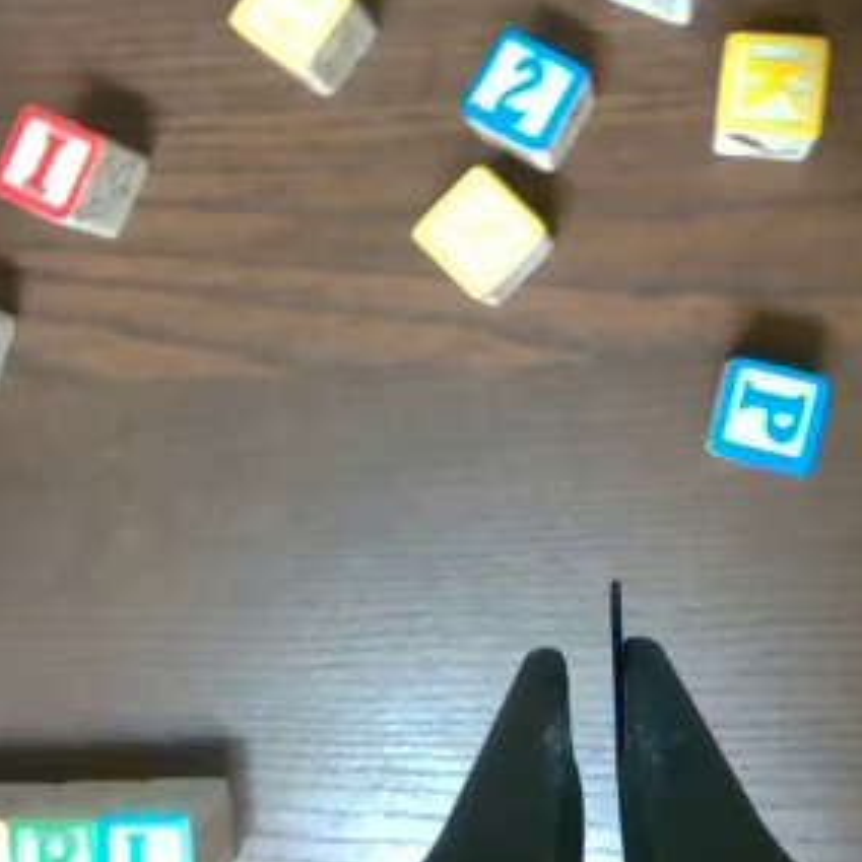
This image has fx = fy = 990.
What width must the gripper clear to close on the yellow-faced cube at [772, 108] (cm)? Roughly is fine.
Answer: 3 centimeters
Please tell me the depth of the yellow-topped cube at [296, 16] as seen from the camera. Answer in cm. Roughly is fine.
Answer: 31 centimeters
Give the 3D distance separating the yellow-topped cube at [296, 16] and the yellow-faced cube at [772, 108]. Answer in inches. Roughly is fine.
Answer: 6 inches
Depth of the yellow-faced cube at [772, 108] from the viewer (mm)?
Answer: 295 millimeters
